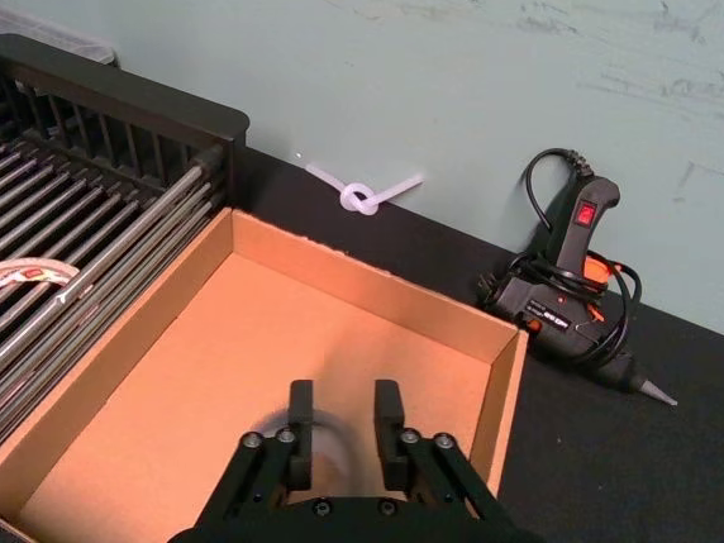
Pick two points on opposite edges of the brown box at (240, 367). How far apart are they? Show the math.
Actual span ≈ 24.3 cm
Endpoints: (45, 397), (513, 327)
Span in the image = sqrt((513 - 45)^2 + (397 - 327)^2) = 473 px
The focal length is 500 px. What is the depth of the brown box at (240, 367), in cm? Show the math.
Depth = focal length * actual span / span in the image = 500 * 24.3 / 473 = 25.7 cm
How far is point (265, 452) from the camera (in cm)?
15.2
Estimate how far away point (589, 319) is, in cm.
29.6
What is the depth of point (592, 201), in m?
0.294
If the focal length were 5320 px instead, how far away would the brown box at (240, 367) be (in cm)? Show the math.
Depth = focal length * actual span / span in the image = 5320 * 24.3 / 473 = 273.3 cm
